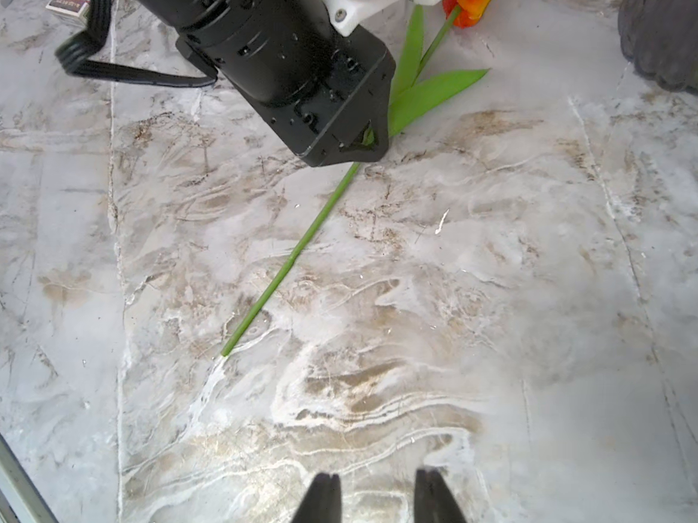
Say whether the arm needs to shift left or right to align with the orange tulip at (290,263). left
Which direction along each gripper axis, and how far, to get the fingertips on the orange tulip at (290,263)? left: 2.6 inches / down: 1.7 inches / forward: 7.8 inches
